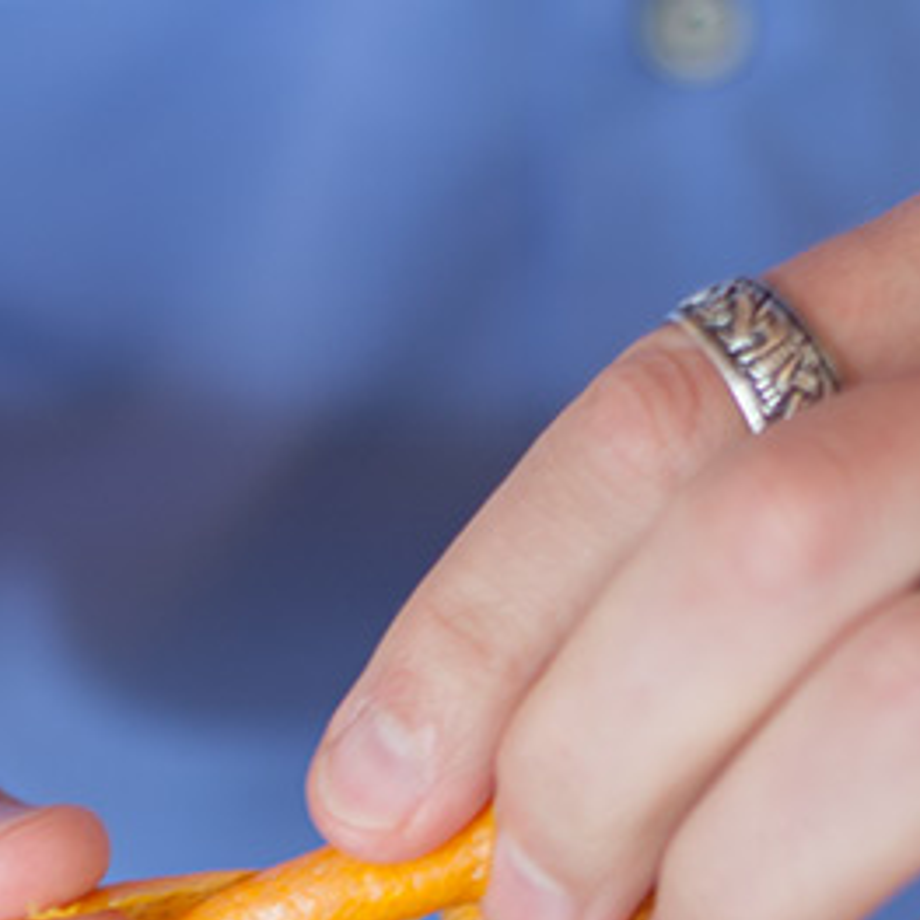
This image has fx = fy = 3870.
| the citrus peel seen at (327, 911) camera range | 31.8 centimetres |
